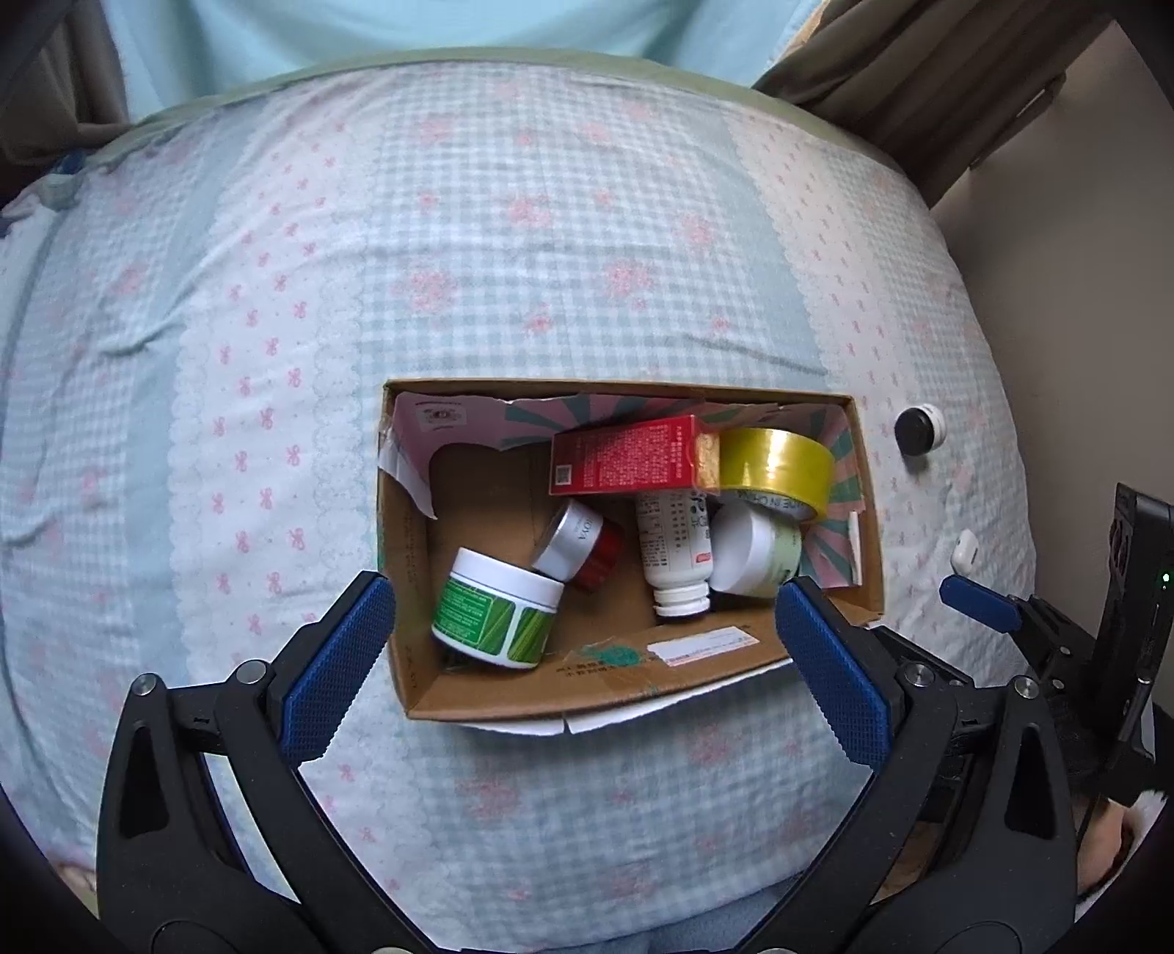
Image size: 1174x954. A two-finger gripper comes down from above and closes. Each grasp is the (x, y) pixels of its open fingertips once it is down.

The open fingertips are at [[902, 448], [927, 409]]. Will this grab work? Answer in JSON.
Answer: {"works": true}

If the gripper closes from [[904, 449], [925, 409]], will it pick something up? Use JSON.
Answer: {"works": true}

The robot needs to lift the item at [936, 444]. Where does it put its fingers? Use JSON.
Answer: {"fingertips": [[912, 394], [930, 466]]}

